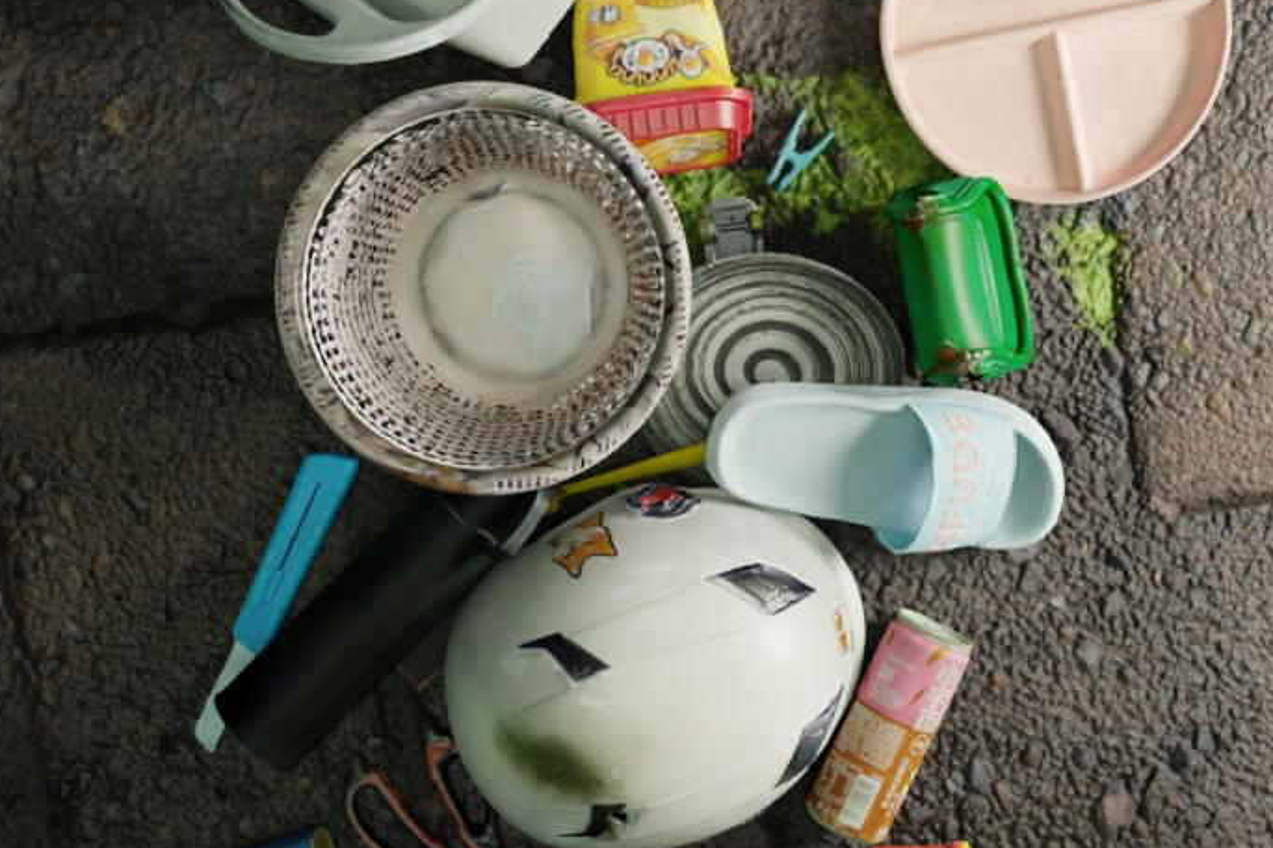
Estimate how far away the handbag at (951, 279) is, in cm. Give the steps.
Edge pixels: (943, 178), (983, 378)
Physical size across the line of sight ≈ 12.8 cm
Size in the image = √((983 − 943)² + (378 − 178)²) = 204 px
Focal length ≈ 1710 px
Distance = focal length × physical size / size in the image = 1710 × 12.8 / 204 = 107.3 cm
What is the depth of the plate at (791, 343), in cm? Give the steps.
Edge pixels: (641, 431), (906, 353)
Physical size across the line of sight ≈ 17.8 cm
Size in the image = √((906 − 641)² + (431 − 353)²) = 276 px
Distance = focal length × physical size / size in the image = 1710 × 17.8 / 276 = 110.3 cm
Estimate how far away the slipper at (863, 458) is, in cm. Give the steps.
Edge pixels: (704, 460), (1062, 472)
Physical size across the line of sight ≈ 22.7 cm
Size in the image = √((1062 − 704)² + (472 − 460)²) = 358 px
Distance = focal length × physical size / size in the image = 1710 × 22.7 / 358 = 108.4 cm
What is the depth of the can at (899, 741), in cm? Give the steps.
Edge pixels: (938, 622), (838, 833)
Physical size across the line of sight ≈ 15.4 cm
Size in the image = √((938 − 838)² + (833 − 622)²) = 233 px
Distance = focal length × physical size / size in the image = 1710 × 15.4 / 233 = 113.0 cm
